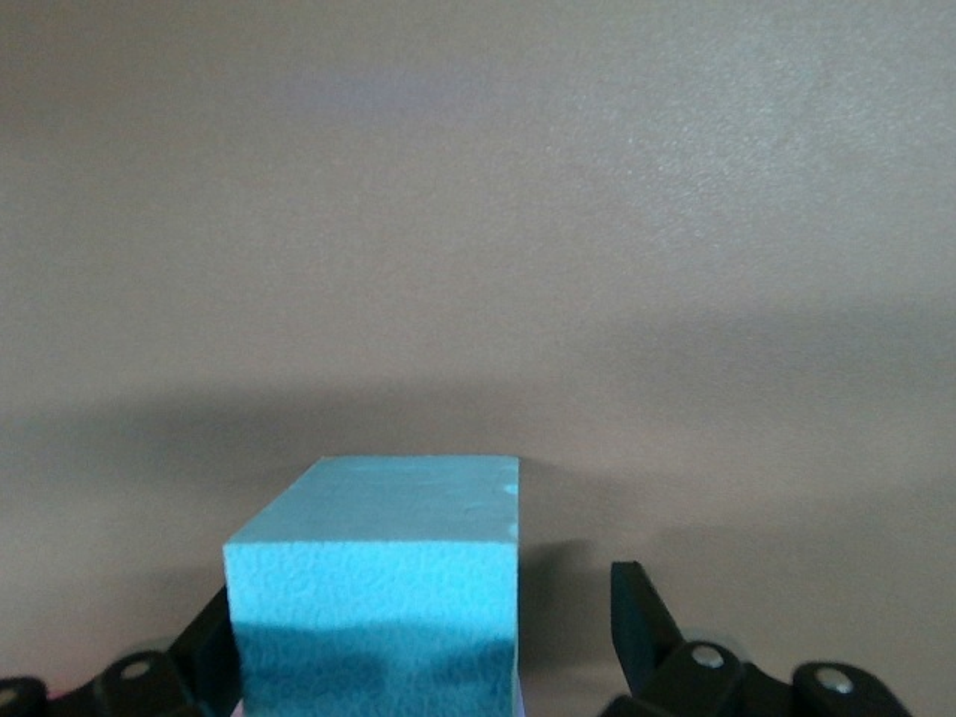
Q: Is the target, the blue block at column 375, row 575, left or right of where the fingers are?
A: From what I can see, left.
